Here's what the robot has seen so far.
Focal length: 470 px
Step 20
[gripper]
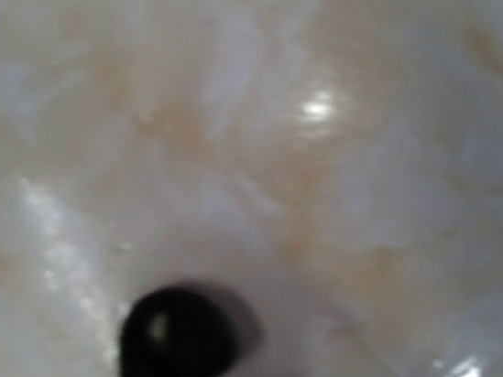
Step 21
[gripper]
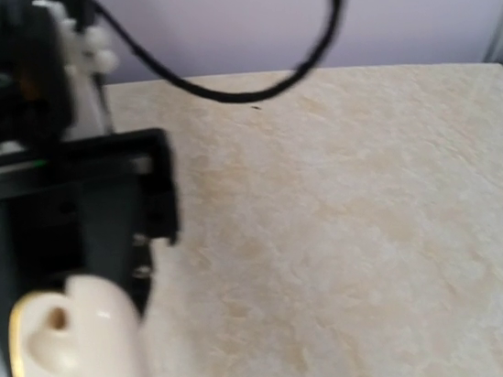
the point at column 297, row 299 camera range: 43.6 cm
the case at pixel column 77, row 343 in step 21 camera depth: 11.6 cm
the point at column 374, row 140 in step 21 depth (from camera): 60.4 cm
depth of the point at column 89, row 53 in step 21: 14.9 cm
